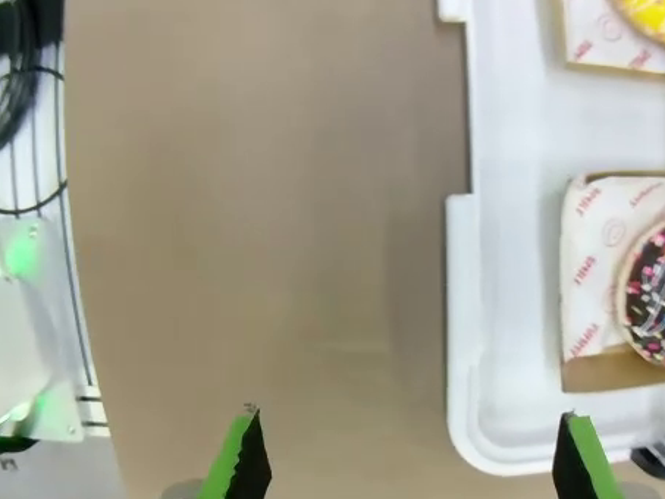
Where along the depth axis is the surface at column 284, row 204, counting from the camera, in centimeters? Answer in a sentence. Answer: The estimated depth of the surface at column 284, row 204 from the camera is 31.9 cm.
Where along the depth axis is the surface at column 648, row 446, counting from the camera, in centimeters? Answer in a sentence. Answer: The estimated depth of the surface at column 648, row 446 from the camera is 29.8 cm.
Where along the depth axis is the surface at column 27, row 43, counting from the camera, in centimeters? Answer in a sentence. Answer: The estimated depth of the surface at column 27, row 43 from the camera is 43.2 cm.
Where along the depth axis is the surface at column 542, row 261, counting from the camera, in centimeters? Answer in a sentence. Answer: The estimated depth of the surface at column 542, row 261 from the camera is 30.9 cm.
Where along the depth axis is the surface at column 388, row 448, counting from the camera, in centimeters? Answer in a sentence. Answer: The estimated depth of the surface at column 388, row 448 from the camera is 34.2 cm.
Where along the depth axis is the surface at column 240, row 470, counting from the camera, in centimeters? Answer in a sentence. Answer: The estimated depth of the surface at column 240, row 470 from the camera is 11.6 cm.
